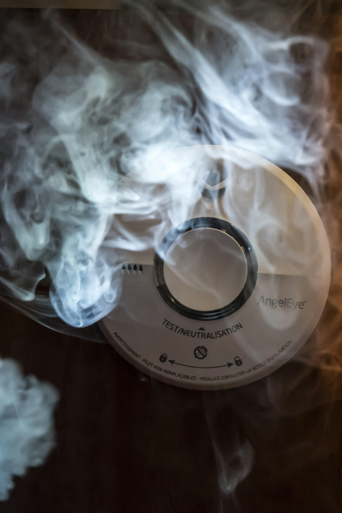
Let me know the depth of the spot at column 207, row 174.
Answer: 7.6 inches
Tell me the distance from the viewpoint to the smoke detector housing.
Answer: 7.6 inches
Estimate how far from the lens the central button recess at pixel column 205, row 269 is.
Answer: 7.6 inches
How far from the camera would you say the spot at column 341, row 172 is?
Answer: 8.1 inches
